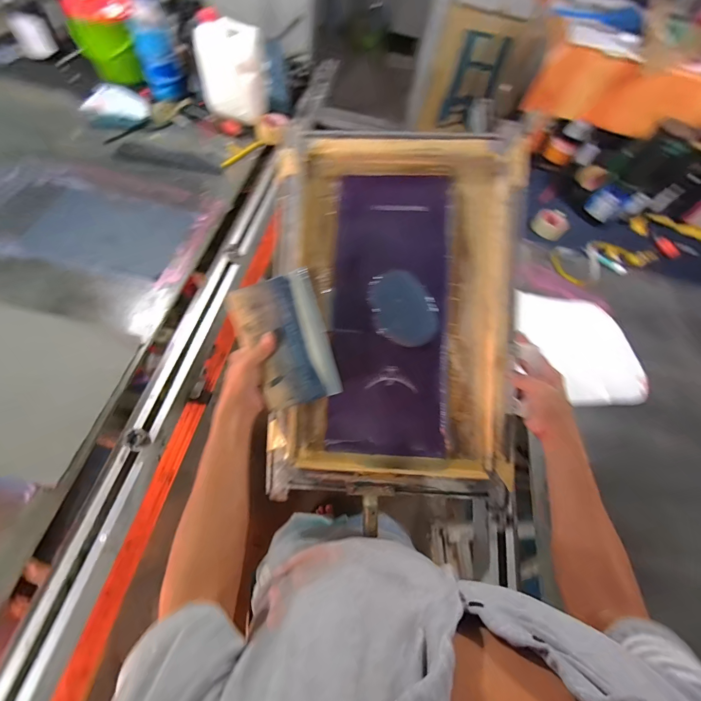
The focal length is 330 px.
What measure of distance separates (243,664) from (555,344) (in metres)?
0.956

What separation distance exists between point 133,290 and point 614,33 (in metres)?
1.413

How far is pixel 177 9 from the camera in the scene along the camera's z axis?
1178 millimetres

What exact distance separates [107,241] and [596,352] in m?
1.365

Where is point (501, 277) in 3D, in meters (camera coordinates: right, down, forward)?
(0.261, -0.126, 0.573)

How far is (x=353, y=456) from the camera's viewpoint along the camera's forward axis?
59.2cm

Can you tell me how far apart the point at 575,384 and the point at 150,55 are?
5.300 ft

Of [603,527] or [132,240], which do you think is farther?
[132,240]

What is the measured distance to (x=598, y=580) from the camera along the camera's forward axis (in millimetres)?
400

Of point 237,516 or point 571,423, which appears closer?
point 237,516

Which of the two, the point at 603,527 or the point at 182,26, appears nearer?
the point at 603,527

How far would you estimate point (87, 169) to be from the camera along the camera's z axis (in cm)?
95.3

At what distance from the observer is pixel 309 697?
187 millimetres

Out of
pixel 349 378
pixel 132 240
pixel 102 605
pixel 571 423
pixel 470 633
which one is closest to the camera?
pixel 470 633

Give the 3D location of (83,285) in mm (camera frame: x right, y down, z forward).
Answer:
(-615, -151, 763)

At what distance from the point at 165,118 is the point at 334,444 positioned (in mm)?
1196

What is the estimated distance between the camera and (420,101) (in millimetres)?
2278

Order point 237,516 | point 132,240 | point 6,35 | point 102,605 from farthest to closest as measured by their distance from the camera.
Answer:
point 6,35, point 132,240, point 102,605, point 237,516

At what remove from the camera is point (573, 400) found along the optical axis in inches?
33.76

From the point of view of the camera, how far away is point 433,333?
598mm

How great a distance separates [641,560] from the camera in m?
0.666

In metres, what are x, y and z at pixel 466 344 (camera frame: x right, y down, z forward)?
(0.208, -0.011, 0.594)

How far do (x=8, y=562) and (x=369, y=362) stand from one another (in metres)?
0.664
